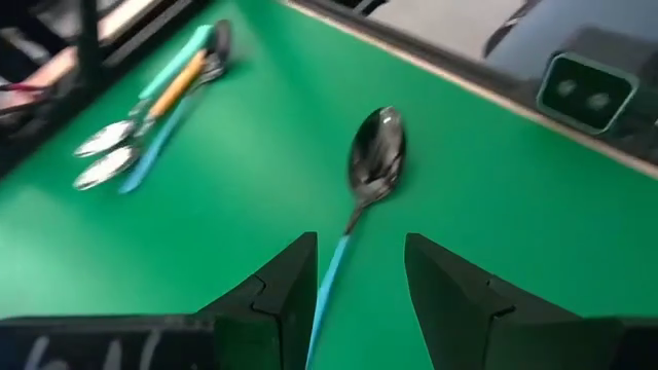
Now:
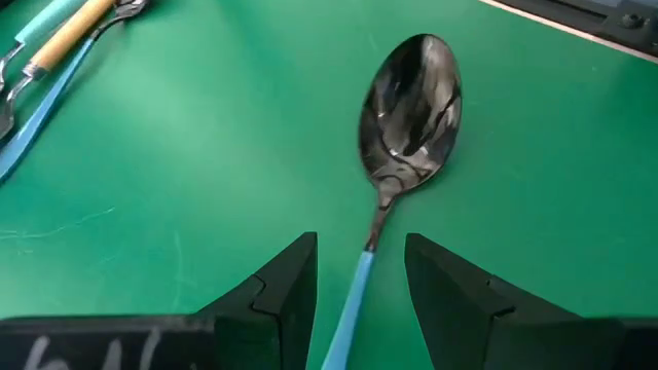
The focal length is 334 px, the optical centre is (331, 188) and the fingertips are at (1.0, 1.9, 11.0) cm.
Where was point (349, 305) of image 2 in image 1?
[324, 283]
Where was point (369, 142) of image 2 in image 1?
[353, 170]
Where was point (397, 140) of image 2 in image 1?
[364, 172]
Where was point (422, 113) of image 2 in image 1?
[381, 157]
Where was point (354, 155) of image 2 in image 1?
[345, 177]
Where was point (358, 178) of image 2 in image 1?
[346, 192]
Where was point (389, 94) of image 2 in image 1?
[360, 147]
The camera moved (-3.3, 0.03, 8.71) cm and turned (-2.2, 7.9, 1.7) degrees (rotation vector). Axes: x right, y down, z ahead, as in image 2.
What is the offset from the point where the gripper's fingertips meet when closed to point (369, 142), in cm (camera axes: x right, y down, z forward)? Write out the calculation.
In image 1: (353, 170)
Lens distortion: small
With the camera's turn undone = (353, 170) rotated by (2.2, -7.9, -1.7) degrees = (306, 157)
Parallax in x = 306 - 369 = -63 px
Pixels from centre = 306 - 331 = -25 px
Depth = (focal length × move right - pixels from centre × move ahead) / parallax = (334 × (-3.3) - (-25) × 8.71) / (-63) = (-1102.2 - (-217.75)) / (-63) = -884.45 / (-63) = 14.0 cm
Right of the camera = (x - centre x) × depth / focal length = (369 - 331) × 14.0 / 334 = 1.6 cm
Down from the camera = (y - centre y) × depth / focal length = (142 - 188) × 14.0 / 334 = -1.9 cm
Offset = (right, down, depth) - fingertips = (1.6, -1.9, 14.0) - (1.0, 1.9, 11.0) = (0.6, -3.8, 3.0) cm
Between the fingers? no
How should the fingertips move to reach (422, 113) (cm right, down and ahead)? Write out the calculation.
In image 1: (381, 157)
Lens distortion: small
With the camera's turn undone = (381, 157) rotated by (2.2, -7.9, -1.7) degrees = (334, 144)
Parallax in x = 334 - 422 = -88 px
Pixels from centre = 334 - 331 = 3 px
Depth = (focal length × move right - pixels from centre × move ahead) / parallax = (334 × (-3.3) - 3 × 8.71) / (-88) = (-1102.2 - 26.13) / (-88) = -1128.33 / (-88) = 12.8 cm
Right of the camera = (x - centre x) × depth / focal length = (422 - 331) × 12.8 / 334 = 3.5 cm
Down from the camera = (y - centre y) × depth / focal length = (113 - 188) × 12.8 / 334 = -2.9 cm
Offset = (right, down, depth) - fingertips = (3.5, -2.9, 12.8) - (1.0, 1.9, 11.0) = (2.5, -4.8, 1.8) cm
Between the fingers? no
